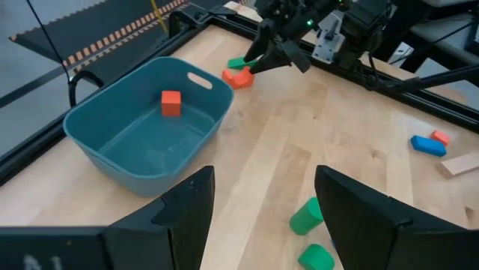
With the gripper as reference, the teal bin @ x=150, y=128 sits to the left.
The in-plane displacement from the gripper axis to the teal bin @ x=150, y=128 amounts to 157 mm left and 63 mm down.
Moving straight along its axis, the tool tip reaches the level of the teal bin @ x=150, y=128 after 271 mm.
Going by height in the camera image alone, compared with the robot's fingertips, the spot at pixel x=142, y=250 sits lower.
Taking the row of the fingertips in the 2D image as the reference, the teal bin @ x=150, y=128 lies above it.
